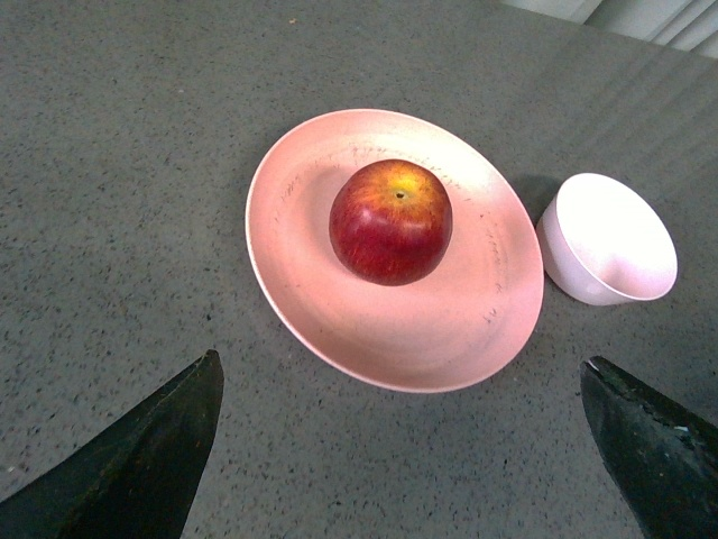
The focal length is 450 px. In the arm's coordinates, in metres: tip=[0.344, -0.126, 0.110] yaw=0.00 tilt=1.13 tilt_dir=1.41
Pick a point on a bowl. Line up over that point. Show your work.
Bowl: pixel (607, 246)
Spot straight below the gripper: (261, 482)
Gap right in the picture ≈ 0.284 m
Gap up in the picture ≈ 0.210 m
Picture right, in the arm's axes = (cos(yaw), sin(yaw)) = (cos(0.00), sin(0.00)) = (1.000, 0.000)
Picture up, in the arm's axes = (-sin(yaw), cos(yaw)) = (0.000, 1.000)
Move = gap right × picture right + gap up × picture up = 0.284 × (1.000, 0.000) + 0.210 × (0.000, 1.000) = (0.284, 0.210) m
Target = tip + move = (0.344, -0.126) + (0.284, 0.210) = (0.628, 0.084) m
Distance to move = √(0.284² + 0.210²) = 0.353 m
Lined up to begin with (within 0.02 m)? 0.353 ≥ 0.02, so no
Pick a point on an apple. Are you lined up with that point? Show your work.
Apple: pixel (389, 216)
Spot straight below the gripper: (261, 482)
Gap right in the picture ≈ 0.044 m
Gap up in the picture ≈ 0.136 m
Picture right, in the arm's axes = (cos(yaw), sin(yaw)) = (cos(0.00), sin(0.00)) = (1.000, 0.000)
Picture up, in the arm's axes = (-sin(yaw), cos(yaw)) = (0.000, 1.000)
Move = gap right × picture right + gap up × picture up = 0.044 × (1.000, 0.000) + 0.136 × (0.000, 1.000) = (0.044, 0.136) m
Target = tip + move = (0.344, -0.126) + (0.044, 0.136) = (0.388, 0.010) m
Distance to move = √(0.044² + 0.136²) = 0.143 m
Lined up (within 0.02 m)? 0.143 ≥ 0.02, so no
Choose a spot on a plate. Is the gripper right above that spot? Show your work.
Plate: pixel (442, 331)
Spot straight below the gripper: (261, 482)
Gap right in the picture ≈ 0.112 m
Gap up in the picture ≈ 0.103 m
Picture right, in the arm's axes = (cos(yaw), sin(yaw)) = (cos(0.00), sin(0.00)) = (1.000, 0.000)
Picture up, in the arm's axes = (-sin(yaw), cos(yaw)) = (0.000, 1.000)
Move = gap right × picture right + gap up × picture up = 0.112 × (1.000, 0.000) + 0.103 × (0.000, 1.000) = (0.112, 0.103) m
Target = tip + move = (0.344, -0.126) + (0.112, 0.103) = (0.456, -0.023) m
Distance to move = √(0.112² + 0.103²) = 0.152 m
Lined up (within 0.02 m)? 0.152 ≥ 0.02, so no
